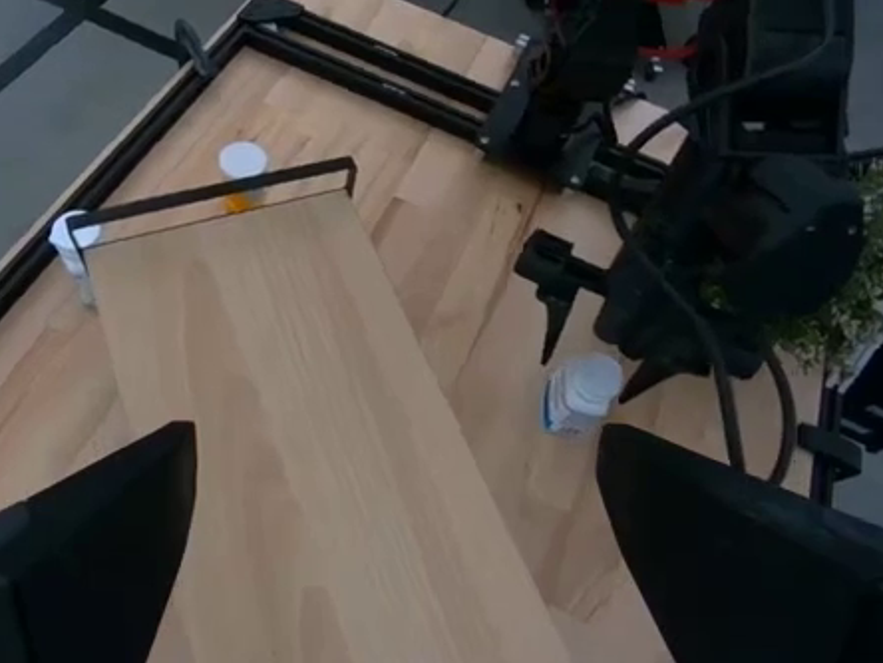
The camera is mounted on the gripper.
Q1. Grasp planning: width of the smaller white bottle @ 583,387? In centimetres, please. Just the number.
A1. 5.6

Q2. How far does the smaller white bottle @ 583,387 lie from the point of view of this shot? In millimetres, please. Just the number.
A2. 524

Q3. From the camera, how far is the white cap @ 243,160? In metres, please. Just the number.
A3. 0.599

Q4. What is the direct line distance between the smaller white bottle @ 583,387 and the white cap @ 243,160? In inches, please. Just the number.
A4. 14.3

